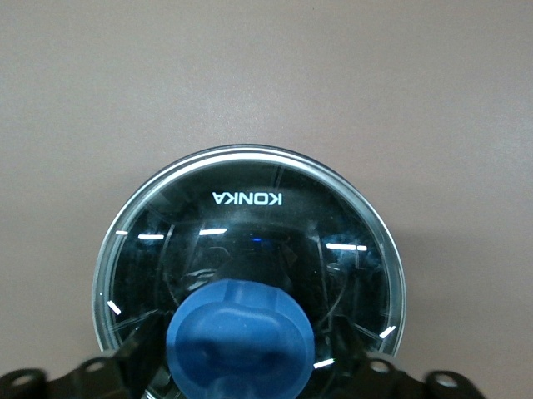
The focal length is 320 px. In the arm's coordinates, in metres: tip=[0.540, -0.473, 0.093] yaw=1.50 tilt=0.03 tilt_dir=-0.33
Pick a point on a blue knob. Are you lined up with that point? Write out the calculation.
Blue knob: at (240, 332)
Spot straight below the gripper: (248, 324)
Gap right in the image: about -0.001 m
Gap up in the image: about 0.013 m (measured in the arm's xy plane; from this camera angle, the point appears below the landing spot)
Image right, in the arm's axes = (cos(yaw), sin(yaw)) = (cos(1.50), sin(1.50)) = (0.071, 0.997)
Image up, in the arm's axes = (-sin(yaw), cos(yaw)) = (-0.997, 0.071)
Move = gap right * image right + gap up * image up = -0.001 * (0.071, 0.997) + 0.013 * (-0.997, 0.071) = (-0.013, 0.000) m
Target = tip + move = (0.540, -0.473) + (-0.013, 0.000) = (0.527, -0.473) m
Length of the move = sqrt((-0.013)^2 + 0.000^2) = 0.013 m
Lined up (within 0.02 m)? 0.013 < 0.02, so yes
